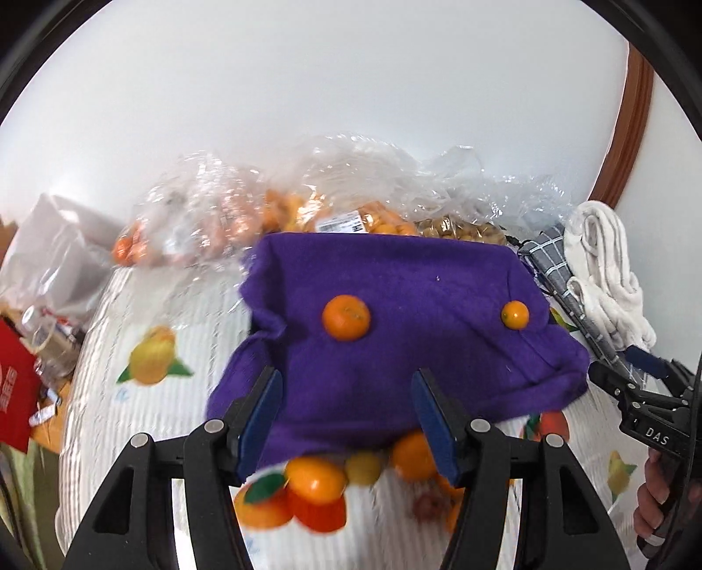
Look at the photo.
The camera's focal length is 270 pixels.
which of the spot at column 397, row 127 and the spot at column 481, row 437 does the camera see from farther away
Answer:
the spot at column 397, row 127
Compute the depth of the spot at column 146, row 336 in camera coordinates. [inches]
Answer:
8.5 in
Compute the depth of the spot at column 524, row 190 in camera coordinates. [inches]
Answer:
11.7 in
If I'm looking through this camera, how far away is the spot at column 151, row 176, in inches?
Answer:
12.1 in
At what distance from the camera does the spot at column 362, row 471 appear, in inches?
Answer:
6.2 in
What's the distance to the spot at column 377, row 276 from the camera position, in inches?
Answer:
11.9 in
